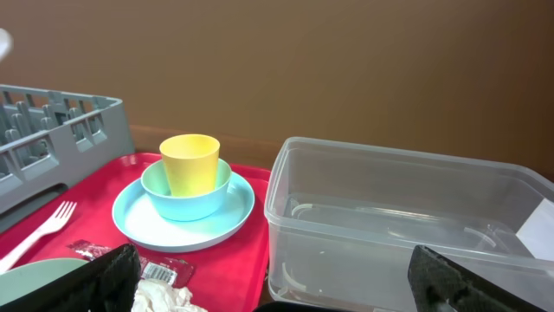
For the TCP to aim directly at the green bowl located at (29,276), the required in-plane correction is 21 centimetres to the left and 12 centimetres down.
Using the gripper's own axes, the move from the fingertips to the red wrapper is 11 centimetres to the left, 16 centimetres down and 14 centimetres forward.
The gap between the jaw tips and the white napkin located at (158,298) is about 18 centimetres.
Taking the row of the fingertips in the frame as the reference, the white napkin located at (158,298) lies below it.
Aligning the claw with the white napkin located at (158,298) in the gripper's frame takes 10 centimetres to the left and 13 centimetres down.
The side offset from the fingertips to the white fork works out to 27 centimetres to the left.
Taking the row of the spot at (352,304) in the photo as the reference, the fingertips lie above it.
